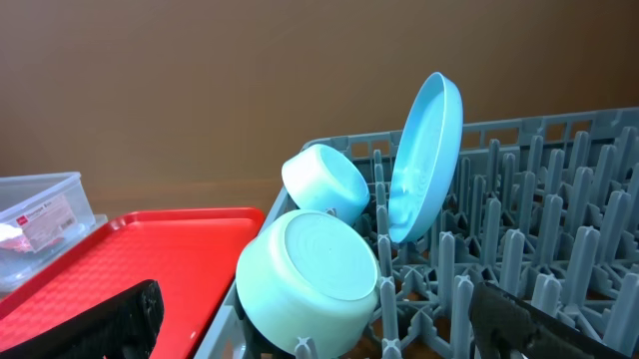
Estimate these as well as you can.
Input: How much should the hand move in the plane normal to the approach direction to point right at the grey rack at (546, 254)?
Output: 0.227 m right, then 0.130 m down.
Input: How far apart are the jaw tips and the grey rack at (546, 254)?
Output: 0.322 m.
